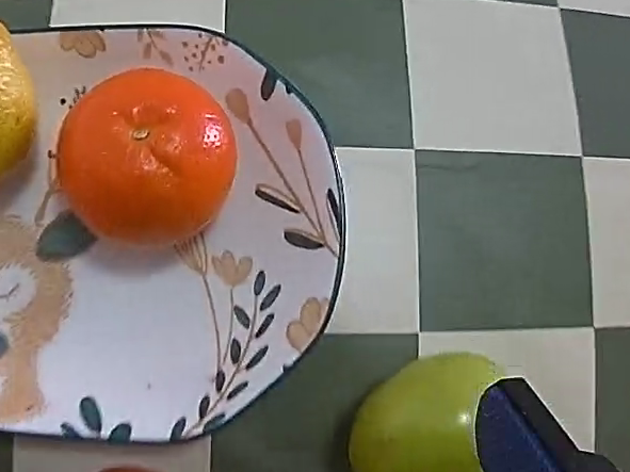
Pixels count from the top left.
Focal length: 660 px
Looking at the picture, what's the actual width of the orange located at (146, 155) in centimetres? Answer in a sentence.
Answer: The real width of the orange located at (146, 155) is roughly 6.0 cm.
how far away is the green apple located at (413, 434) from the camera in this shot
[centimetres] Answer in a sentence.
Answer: The range from the camera to the green apple located at (413, 434) is 19.6 cm.
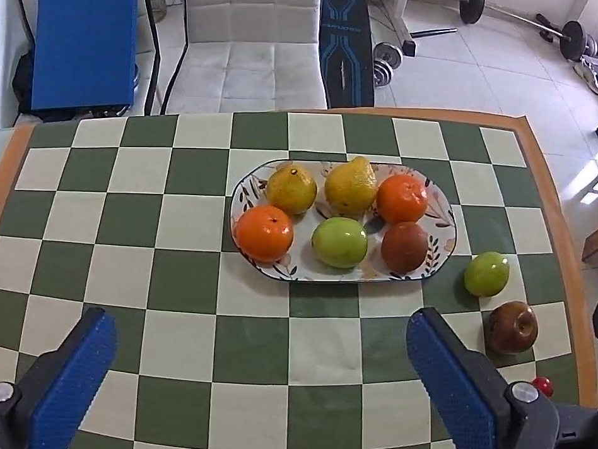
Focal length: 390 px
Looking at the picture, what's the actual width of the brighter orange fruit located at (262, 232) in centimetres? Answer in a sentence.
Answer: The real width of the brighter orange fruit located at (262, 232) is roughly 6.0 cm.
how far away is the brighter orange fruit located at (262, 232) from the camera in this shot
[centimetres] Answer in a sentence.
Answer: The range from the camera to the brighter orange fruit located at (262, 232) is 39.1 cm.
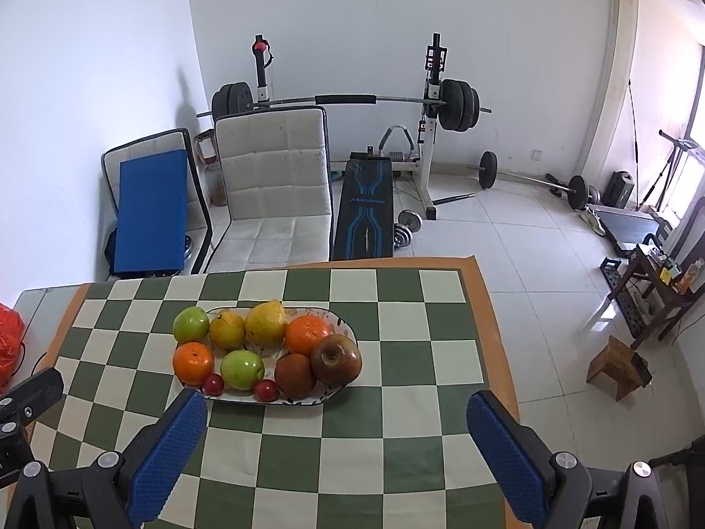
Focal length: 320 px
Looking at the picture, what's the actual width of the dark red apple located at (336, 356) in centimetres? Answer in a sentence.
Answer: The real width of the dark red apple located at (336, 356) is roughly 6.1 cm.
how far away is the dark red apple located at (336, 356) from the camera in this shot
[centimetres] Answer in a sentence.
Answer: The range from the camera to the dark red apple located at (336, 356) is 36.8 cm.
